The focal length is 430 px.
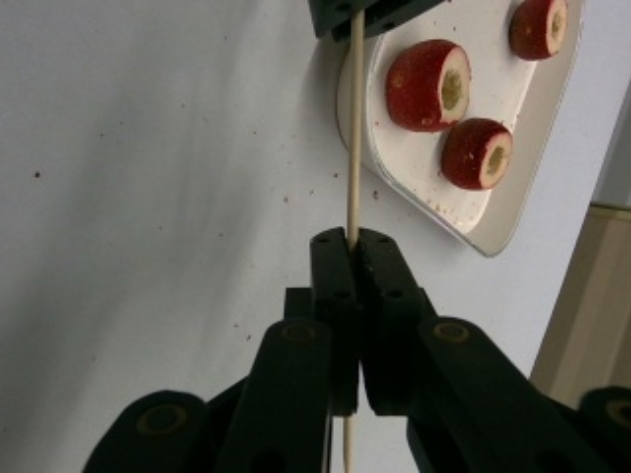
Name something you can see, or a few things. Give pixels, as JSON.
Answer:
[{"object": "skewer", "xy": [353, 138]}]

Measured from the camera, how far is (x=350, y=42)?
138 millimetres

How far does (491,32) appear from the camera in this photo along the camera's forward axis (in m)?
0.20

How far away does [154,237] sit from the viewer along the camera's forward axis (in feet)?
0.34

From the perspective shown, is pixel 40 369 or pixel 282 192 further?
pixel 282 192

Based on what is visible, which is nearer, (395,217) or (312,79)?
(312,79)

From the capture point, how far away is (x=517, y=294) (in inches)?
12.50

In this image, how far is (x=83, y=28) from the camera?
3.34 inches

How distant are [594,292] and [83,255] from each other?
1.39 meters

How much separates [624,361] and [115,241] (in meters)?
1.37

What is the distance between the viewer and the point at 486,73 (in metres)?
0.20

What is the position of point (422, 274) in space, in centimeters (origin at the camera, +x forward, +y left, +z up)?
(20.7, -5.2, -1.9)

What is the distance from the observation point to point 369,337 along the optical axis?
8.0 centimetres

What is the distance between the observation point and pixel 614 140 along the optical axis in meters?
1.28

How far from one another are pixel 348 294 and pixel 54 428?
0.08 meters

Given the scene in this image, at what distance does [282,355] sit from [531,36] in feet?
0.67

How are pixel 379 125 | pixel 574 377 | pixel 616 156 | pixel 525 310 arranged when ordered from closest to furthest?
pixel 379 125 → pixel 525 310 → pixel 574 377 → pixel 616 156

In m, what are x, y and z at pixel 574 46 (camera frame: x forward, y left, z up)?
(0.234, -0.142, 0.104)
